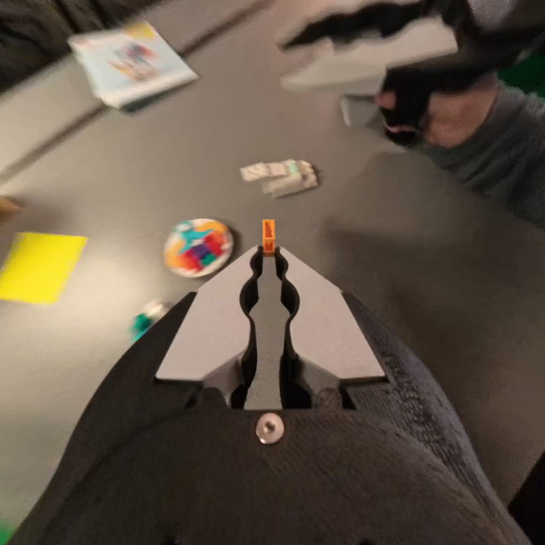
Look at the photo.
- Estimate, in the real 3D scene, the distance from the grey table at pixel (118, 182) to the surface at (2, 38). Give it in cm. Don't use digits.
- three hundred five centimetres
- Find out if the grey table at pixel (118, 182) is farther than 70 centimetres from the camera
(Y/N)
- N
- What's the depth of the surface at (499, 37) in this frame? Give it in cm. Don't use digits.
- thirteen centimetres
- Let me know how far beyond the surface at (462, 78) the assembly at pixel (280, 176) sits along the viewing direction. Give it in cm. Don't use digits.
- ten centimetres
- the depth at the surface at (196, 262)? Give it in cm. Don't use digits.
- twenty-two centimetres
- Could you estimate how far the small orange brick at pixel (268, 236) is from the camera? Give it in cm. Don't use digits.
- fifteen centimetres
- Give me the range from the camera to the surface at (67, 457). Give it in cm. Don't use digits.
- five centimetres
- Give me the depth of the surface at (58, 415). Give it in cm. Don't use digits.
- twenty centimetres
